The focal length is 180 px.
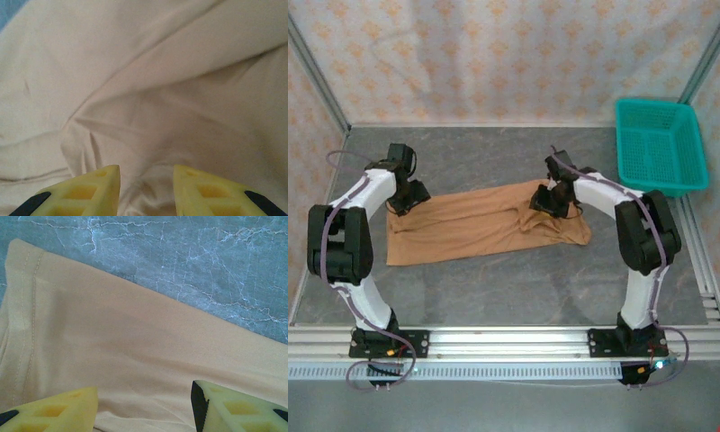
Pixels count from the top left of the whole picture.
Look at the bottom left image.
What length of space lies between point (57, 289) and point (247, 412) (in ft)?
0.413

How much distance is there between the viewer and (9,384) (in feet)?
0.435

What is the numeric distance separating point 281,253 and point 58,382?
20.4cm

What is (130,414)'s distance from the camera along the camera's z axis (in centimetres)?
15.4

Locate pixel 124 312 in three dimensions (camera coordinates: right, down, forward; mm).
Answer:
(-12, -9, 131)

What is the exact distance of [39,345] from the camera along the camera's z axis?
0.129m

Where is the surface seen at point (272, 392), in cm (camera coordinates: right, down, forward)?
(12.7, 6.6, 16.9)

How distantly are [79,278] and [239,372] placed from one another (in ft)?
0.514

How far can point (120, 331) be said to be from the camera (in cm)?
13.4

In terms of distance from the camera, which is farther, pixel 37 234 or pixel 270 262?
pixel 270 262

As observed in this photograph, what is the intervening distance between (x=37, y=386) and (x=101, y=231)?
0.124 meters

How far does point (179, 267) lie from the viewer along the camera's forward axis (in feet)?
0.433

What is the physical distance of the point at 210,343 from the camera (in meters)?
0.148

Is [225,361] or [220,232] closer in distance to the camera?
[220,232]

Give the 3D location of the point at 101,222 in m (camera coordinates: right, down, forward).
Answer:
(-0.028, -0.069, 0.119)

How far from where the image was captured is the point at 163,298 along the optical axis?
0.442ft

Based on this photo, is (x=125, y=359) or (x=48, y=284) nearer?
(x=48, y=284)

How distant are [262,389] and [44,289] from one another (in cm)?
20.6

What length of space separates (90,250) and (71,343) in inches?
2.68

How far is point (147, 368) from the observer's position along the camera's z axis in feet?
0.477

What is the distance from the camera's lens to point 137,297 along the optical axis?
0.130 m
